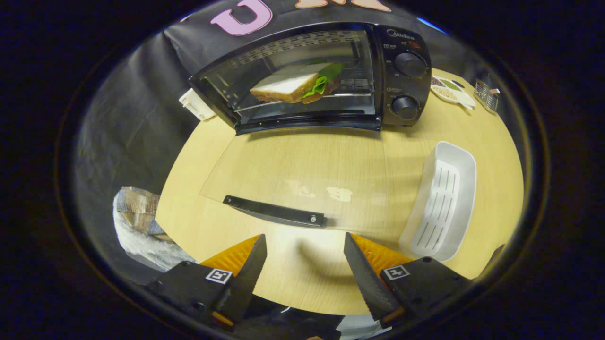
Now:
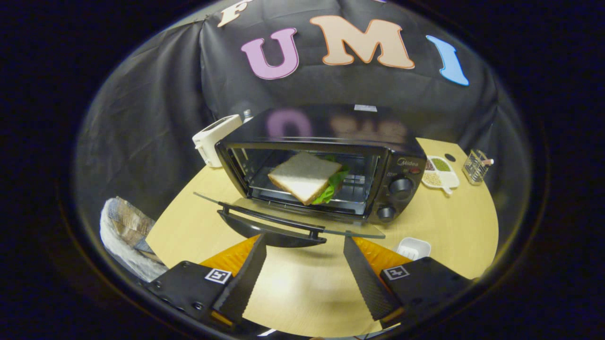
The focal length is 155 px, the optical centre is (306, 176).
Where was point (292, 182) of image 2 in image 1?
[277, 86]
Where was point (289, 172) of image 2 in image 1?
[273, 80]
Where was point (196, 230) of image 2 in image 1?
[196, 183]
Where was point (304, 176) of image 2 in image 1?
[289, 77]
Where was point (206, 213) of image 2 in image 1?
[203, 162]
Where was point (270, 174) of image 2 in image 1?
[252, 89]
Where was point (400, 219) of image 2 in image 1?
[423, 128]
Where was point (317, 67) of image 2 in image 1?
[291, 11]
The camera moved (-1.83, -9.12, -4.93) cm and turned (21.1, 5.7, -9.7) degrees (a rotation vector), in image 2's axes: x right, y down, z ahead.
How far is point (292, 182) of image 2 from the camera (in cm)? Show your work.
Same point in image 1: (277, 86)
Lens distortion: too large to triangulate
Estimated depth: about 26.6 cm
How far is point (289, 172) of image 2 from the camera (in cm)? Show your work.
Same point in image 1: (273, 80)
Lens distortion: too large to triangulate
Estimated depth: about 28.9 cm
